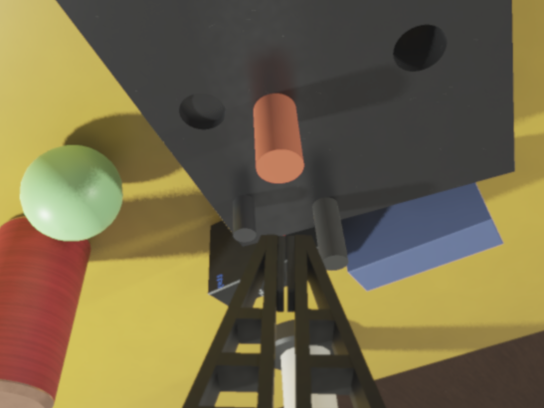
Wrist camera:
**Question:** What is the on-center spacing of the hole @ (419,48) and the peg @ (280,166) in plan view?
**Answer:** 6.9 cm

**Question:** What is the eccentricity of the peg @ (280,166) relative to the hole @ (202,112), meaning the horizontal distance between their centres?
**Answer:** 3.3 cm

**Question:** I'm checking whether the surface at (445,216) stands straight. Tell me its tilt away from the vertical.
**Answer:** 0 deg

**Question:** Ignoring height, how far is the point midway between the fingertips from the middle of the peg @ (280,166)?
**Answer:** 2.9 cm

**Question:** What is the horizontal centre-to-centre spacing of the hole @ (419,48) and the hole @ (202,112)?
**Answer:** 9.9 cm

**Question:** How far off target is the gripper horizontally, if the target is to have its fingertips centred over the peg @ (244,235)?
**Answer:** 9.4 cm

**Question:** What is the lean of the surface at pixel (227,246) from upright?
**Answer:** 0 deg

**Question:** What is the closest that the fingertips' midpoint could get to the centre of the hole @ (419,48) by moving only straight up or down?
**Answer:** 6.4 cm

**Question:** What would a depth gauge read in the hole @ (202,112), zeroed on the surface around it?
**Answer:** 0.5 cm

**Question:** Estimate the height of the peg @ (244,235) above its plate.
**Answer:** 2.3 cm

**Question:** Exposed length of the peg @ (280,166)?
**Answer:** 3.7 cm

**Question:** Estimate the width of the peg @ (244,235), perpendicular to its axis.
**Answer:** 1.2 cm

